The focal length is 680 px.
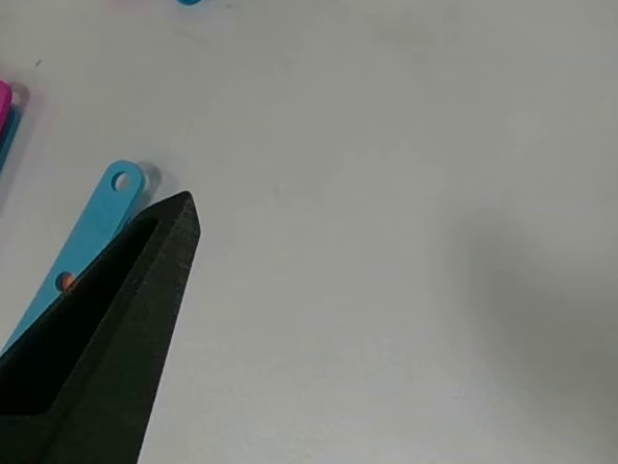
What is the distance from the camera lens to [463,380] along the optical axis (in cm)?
25.6

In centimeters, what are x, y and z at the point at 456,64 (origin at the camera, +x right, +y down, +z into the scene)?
(6.5, -7.3, 28.9)

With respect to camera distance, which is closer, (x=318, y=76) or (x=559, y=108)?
(x=559, y=108)

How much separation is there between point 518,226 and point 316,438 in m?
0.116

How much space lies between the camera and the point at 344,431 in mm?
266

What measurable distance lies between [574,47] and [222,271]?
0.584ft

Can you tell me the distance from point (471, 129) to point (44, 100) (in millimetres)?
214

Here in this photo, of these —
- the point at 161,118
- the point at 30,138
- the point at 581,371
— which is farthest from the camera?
the point at 30,138

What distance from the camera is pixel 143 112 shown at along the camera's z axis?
1.103 feet

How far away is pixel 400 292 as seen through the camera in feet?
0.894

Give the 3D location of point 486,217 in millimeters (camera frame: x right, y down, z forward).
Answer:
(72, -6, 268)

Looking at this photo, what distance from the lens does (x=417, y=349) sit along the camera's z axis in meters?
0.264

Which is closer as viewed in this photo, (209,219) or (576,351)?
(576,351)

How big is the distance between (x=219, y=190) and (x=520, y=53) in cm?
14.5

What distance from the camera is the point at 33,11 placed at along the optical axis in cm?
37.4

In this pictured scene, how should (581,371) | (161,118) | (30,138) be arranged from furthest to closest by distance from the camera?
(30,138)
(161,118)
(581,371)

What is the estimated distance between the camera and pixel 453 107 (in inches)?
11.19

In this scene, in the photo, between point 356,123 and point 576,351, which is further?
point 356,123

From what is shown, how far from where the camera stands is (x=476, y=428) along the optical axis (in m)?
0.250

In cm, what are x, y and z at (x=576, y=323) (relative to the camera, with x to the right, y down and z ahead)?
(10.2, 3.5, 24.6)

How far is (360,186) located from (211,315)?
84 millimetres

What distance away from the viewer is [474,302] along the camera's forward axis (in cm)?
26.1

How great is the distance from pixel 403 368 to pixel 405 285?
33mm
